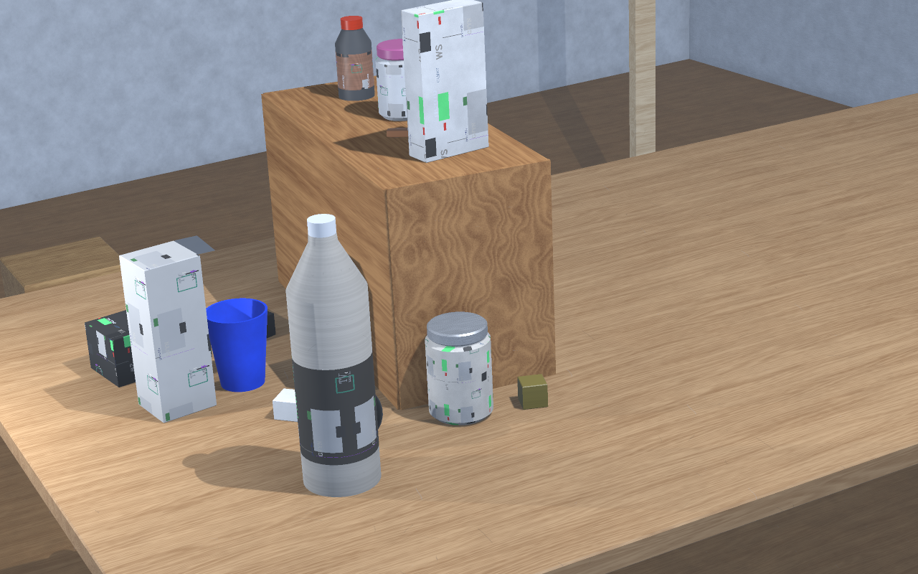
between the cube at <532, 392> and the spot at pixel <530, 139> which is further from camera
spot at pixel <530, 139>
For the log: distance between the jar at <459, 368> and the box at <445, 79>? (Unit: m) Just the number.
0.35
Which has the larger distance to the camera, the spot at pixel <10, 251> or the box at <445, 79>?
spot at pixel <10, 251>
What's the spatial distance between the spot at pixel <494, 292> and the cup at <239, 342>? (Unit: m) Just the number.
0.32
